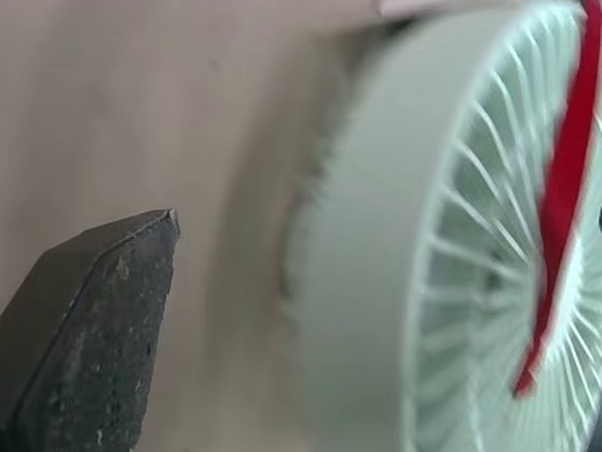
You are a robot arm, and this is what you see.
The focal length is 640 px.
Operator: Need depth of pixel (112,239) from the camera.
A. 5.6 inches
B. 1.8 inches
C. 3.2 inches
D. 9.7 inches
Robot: C.
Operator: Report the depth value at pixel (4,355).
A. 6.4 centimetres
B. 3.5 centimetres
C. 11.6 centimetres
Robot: A.
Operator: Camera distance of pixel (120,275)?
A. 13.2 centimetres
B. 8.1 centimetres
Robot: B.
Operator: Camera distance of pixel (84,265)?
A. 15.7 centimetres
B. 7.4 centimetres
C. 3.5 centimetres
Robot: B.
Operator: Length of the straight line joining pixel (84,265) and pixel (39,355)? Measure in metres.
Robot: 0.013 metres
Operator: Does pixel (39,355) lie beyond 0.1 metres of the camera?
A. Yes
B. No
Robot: B.
